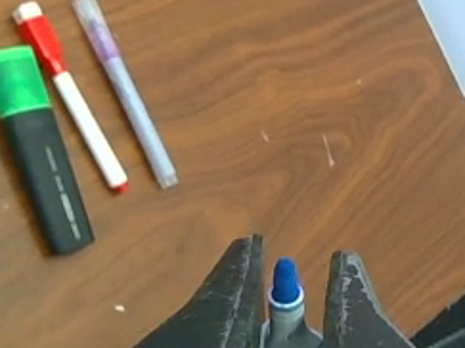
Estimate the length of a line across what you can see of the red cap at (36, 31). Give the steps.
Real span ~ 4.0 cm
Edges: (20, 4), (60, 71)
Span in the image = sqrt((60 - 20)**2 + (71 - 4)**2) = 78 px
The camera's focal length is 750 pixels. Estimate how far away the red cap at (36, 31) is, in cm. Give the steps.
Distance from the camera = focal length * real span / span in the image = 750 * 4.0 / 78 = 38.5 cm
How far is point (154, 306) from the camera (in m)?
0.404
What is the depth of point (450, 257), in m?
0.630
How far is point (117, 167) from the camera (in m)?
0.405
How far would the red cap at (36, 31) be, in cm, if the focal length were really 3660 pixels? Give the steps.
Distance from the camera = focal length * real span / span in the image = 3660 * 4.0 / 78 = 187.7 cm
